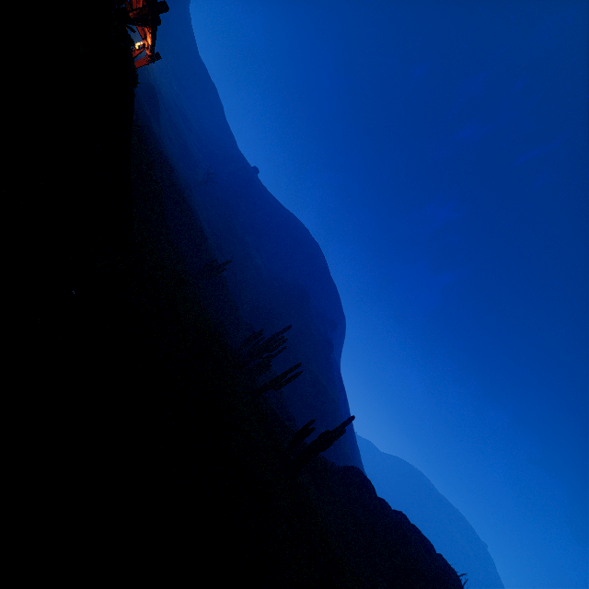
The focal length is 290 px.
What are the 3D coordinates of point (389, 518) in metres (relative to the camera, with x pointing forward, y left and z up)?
(21.50, -6.95, -16.36)

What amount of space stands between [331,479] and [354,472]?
7.21ft

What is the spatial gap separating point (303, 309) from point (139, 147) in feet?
190

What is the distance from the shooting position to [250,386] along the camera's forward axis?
62.8ft

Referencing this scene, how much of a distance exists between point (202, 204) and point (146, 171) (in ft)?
168

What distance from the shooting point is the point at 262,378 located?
3716 cm

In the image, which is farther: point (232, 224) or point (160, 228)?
point (232, 224)

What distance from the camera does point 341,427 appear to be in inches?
527

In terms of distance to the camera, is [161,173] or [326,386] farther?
[326,386]

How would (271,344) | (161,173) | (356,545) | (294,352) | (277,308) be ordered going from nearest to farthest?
(356,545) < (271,344) < (161,173) < (294,352) < (277,308)

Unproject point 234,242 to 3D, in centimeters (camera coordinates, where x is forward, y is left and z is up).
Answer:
(6581, 1347, 1162)

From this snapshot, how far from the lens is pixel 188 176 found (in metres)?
66.5

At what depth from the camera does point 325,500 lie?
19312 millimetres

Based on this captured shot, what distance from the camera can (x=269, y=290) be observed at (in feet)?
224

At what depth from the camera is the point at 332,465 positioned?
29.1 m

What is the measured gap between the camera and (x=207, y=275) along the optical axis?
2869 cm

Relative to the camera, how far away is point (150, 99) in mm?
51375

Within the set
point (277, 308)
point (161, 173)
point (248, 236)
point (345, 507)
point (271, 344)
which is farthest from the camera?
point (248, 236)

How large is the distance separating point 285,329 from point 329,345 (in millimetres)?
50013

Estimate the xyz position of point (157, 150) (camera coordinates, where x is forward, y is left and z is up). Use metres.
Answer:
(34.38, 15.95, 16.81)

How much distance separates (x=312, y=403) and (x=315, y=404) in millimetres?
637

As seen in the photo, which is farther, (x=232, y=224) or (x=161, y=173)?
(x=232, y=224)

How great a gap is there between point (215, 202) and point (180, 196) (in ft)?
123
